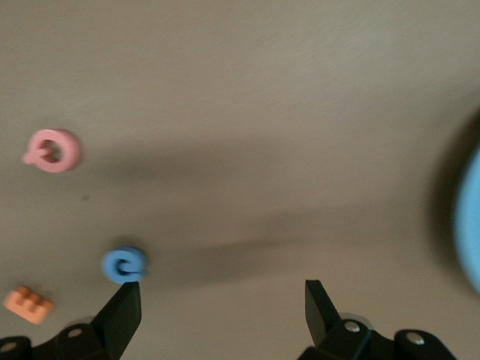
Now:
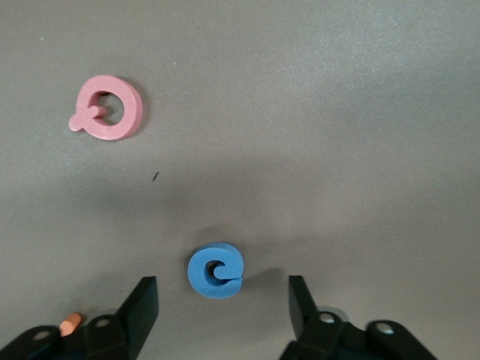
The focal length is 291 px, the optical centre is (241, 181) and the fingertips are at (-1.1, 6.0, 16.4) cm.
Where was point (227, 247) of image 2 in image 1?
[132, 251]
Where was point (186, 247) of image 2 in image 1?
[104, 247]
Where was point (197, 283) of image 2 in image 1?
[108, 273]
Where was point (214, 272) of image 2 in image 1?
[120, 267]
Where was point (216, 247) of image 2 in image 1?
[123, 250]
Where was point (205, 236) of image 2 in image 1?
[118, 241]
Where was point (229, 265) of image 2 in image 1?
[132, 263]
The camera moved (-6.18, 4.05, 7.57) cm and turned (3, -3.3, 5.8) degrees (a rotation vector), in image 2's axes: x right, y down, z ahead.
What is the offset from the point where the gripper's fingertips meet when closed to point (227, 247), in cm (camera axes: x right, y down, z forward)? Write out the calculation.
Same point in image 1: (132, 251)
Lens distortion: small
With the camera's turn undone = (132, 251) rotated by (-3, 3.3, -5.8) degrees = (158, 276)
Disparity in x = 158 - 227 = -69 px
Pixels from centre = 158 - 241 = -83 px
Depth = (focal length · move right - pixels from centre · move ahead) / disparity = (291 · (-6.18) - (-83) · 7.57) / (-69) = (-1798.38 - (-628.31)) / (-69) = -1170.07 / (-69) = 17.0 cm
Right of the camera = (x - centre x) · depth / focal length = (227 - 241) · 17.0 / 291 = -0.8 cm
Down from the camera = (y - centre y) · depth / focal length = (247 - 181) · 17.0 / 291 = 3.9 cm
From the fingertips = (right, down, depth) - fingertips = (-0.8, 3.9, 17.0) - (-1.1, 6.0, 16.4) = (0.3, -2.1, 0.6) cm
Between the fingers? no
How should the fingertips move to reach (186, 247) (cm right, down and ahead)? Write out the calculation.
Same point in image 1: (104, 247)
Lens distortion: small
With the camera's turn undone = (104, 247) rotated by (-3, 3.3, -5.8) degrees = (130, 274)
Disparity in x = 130 - 186 = -56 px
Pixels from centre = 130 - 241 = -111 px
Depth = (focal length · move right - pixels from centre · move ahead) / disparity = (291 · (-6.18) - (-111) · 7.57) / (-56) = (-1798.38 - (-840.27)) / (-56) = -958.11 / (-56) = 17.1 cm
Right of the camera = (x - centre x) · depth / focal length = (186 - 241) · 17.1 / 291 = -3.2 cm
Down from the camera = (y - centre y) · depth / focal length = (247 - 181) · 17.1 / 291 = 3.9 cm
From the fingertips = (right, down, depth) - fingertips = (-3.2, 3.9, 17.1) - (-1.1, 6.0, 16.4) = (-2.1, -2.1, 0.7) cm
Between the fingers? no
